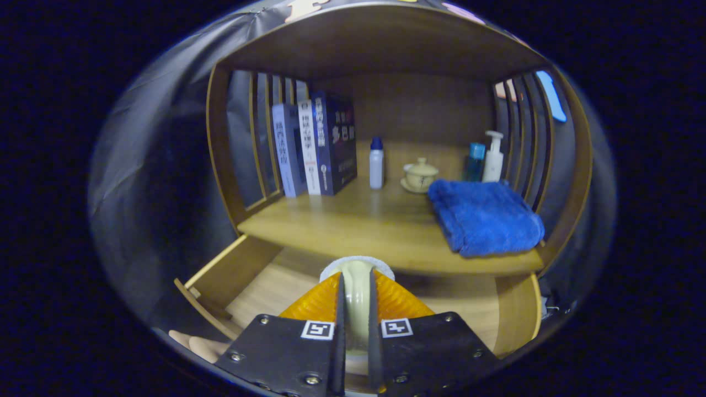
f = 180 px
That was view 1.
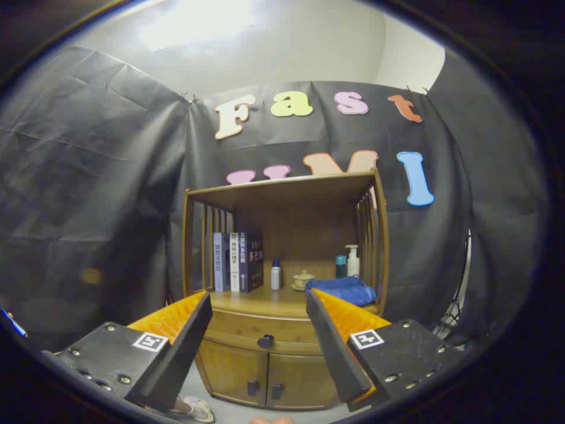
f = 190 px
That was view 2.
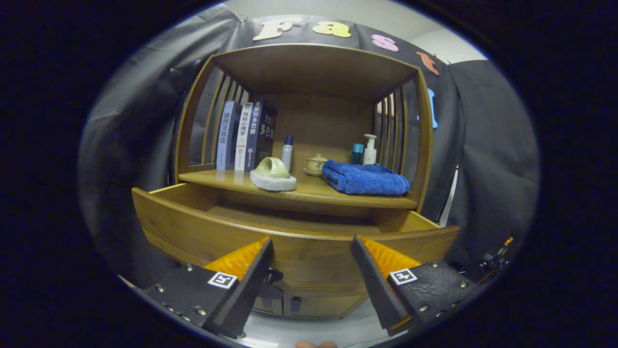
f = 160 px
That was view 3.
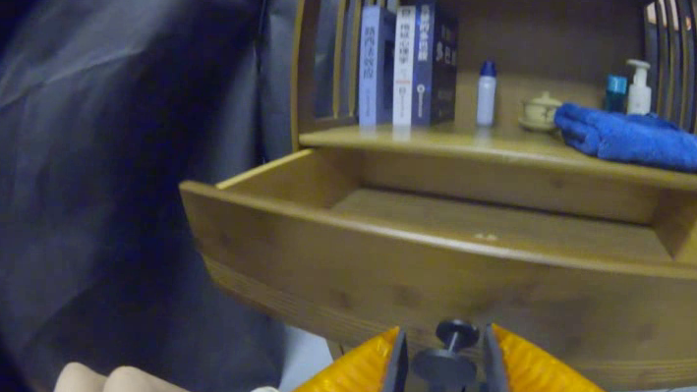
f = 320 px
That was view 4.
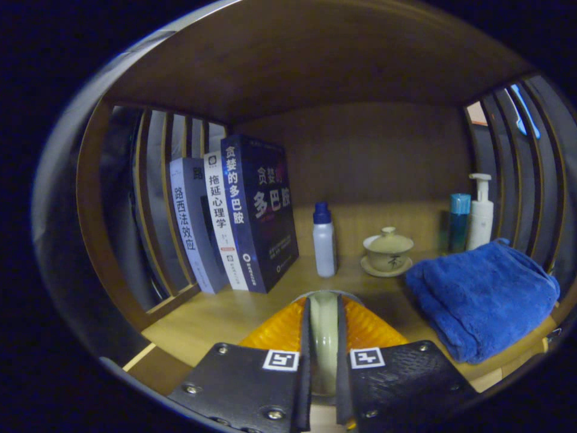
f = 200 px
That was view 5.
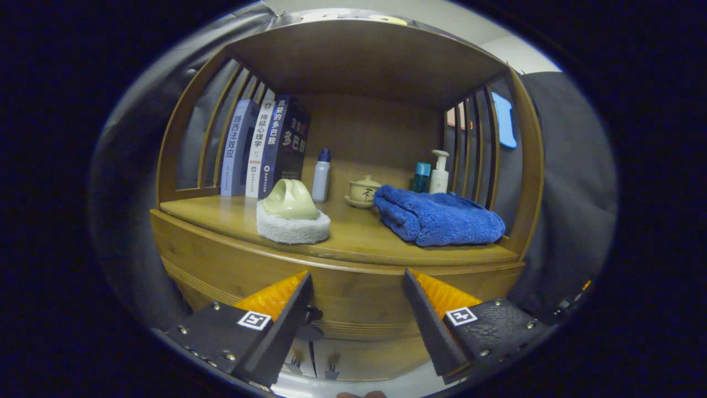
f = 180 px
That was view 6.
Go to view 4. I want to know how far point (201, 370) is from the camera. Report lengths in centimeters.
63.9 cm
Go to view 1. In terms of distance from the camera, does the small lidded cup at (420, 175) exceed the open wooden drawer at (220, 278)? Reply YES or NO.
YES
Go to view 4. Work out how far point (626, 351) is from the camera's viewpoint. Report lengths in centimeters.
11.7 cm
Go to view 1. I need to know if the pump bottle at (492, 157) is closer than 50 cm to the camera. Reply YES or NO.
YES
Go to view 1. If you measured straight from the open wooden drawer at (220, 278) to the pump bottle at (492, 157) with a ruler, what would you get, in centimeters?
64.2 cm
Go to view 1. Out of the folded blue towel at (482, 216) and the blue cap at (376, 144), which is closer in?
The folded blue towel
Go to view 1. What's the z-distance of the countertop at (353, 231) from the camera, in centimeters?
28.7 cm
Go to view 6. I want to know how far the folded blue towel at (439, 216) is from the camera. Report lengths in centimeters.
18.2 cm
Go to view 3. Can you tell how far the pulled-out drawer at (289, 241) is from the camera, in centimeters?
14.1 cm
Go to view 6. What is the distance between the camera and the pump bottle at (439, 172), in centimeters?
40.5 cm
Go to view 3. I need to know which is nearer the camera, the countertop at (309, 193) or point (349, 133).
The countertop at (309, 193)
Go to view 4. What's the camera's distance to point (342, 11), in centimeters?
46.1 cm
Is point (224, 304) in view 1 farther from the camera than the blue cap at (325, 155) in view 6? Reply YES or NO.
NO
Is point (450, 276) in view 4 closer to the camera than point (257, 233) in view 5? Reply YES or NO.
YES
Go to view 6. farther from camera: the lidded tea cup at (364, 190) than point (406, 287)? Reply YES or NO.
YES
